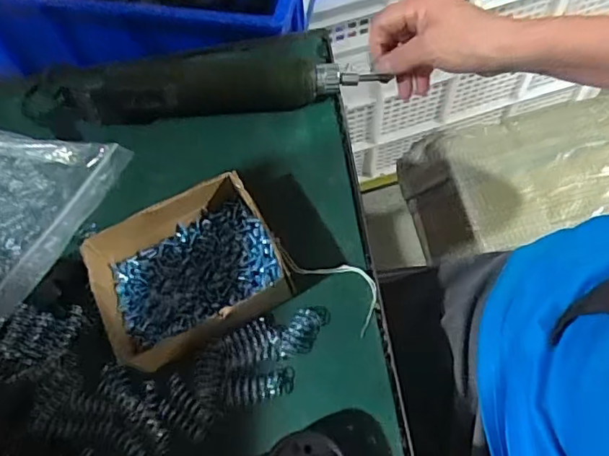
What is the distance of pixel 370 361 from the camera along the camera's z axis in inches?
15.74

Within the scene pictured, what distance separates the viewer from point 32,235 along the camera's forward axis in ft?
1.399

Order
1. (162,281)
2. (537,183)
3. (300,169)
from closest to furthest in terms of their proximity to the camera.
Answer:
(162,281), (300,169), (537,183)

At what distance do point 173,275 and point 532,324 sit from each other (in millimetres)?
272

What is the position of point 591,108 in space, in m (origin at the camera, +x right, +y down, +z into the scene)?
(0.328, -0.136, 0.630)

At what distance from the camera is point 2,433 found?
1.214 feet

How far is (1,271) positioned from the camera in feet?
1.347

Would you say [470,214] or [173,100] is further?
[470,214]

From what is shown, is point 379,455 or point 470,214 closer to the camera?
point 379,455

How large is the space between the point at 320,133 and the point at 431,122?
1.930 ft

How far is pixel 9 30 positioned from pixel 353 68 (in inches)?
17.78

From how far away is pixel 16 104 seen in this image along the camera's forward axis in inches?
18.92

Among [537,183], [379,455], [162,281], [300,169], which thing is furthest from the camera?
[537,183]

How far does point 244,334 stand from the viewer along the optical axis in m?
0.393

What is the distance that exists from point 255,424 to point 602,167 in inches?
18.23

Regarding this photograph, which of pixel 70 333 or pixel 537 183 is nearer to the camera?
pixel 70 333

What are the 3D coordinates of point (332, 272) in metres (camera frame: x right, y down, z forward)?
(0.021, 0.034, 0.426)

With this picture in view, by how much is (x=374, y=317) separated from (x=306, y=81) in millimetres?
205

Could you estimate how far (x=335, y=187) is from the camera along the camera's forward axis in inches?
18.10

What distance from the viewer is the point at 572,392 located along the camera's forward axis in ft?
1.151

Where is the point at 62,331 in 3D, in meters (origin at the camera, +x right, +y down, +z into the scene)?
(-0.175, 0.075, 0.399)

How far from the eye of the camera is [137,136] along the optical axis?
471 millimetres

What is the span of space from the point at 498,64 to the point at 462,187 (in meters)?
0.202
